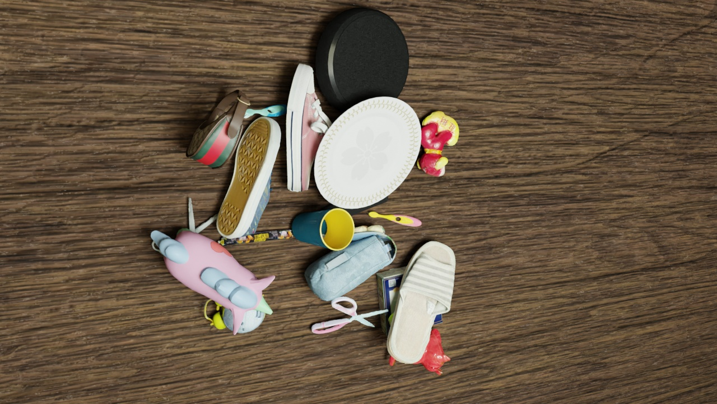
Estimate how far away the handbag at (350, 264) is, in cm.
104.9
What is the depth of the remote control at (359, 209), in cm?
107.7
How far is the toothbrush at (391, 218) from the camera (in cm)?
112.2
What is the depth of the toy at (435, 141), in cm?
109.3
